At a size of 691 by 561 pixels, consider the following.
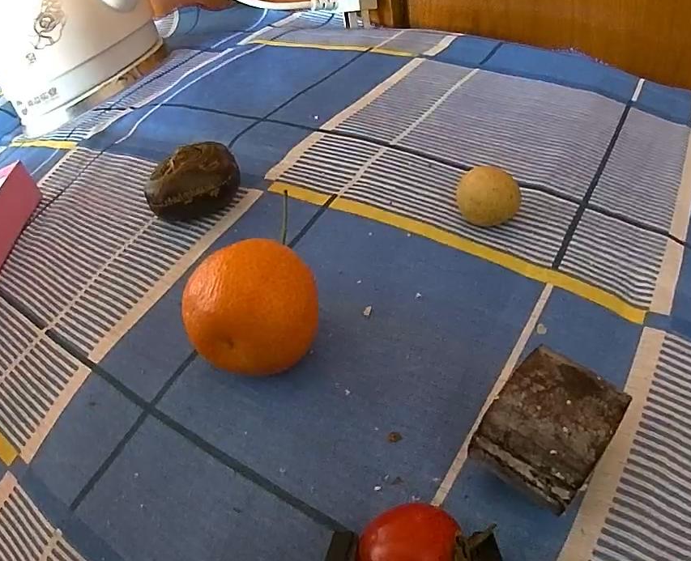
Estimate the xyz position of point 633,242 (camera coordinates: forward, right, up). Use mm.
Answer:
(169, 108, 20)

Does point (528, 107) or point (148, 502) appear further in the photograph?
point (528, 107)

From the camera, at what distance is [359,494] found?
12.1cm

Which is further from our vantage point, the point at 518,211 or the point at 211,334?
the point at 518,211

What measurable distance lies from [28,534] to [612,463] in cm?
18.3

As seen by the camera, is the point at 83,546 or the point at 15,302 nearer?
the point at 83,546

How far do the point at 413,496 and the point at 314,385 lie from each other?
0.150 ft

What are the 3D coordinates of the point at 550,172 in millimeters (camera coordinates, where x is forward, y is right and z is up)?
(201, 86, 51)

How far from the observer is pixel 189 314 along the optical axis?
0.457ft

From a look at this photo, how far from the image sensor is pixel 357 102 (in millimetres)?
265

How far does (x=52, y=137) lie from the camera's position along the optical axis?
34.3 cm

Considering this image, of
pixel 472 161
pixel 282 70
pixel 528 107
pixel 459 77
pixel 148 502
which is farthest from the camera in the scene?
pixel 282 70

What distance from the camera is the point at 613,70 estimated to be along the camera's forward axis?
0.878 ft

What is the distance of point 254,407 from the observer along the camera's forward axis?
14.4 centimetres

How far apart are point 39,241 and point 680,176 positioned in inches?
12.54

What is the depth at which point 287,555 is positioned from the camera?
0.112 metres

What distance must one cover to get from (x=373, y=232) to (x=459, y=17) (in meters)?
0.267

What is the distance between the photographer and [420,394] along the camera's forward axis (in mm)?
139

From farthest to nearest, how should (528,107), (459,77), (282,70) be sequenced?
(282,70) > (459,77) > (528,107)

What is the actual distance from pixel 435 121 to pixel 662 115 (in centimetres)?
12.8

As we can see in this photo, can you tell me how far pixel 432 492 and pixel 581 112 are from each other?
0.213 meters

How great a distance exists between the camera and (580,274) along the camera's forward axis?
6.34 inches

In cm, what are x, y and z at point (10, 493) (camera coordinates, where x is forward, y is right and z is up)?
(13.5, -12.2, -6.3)
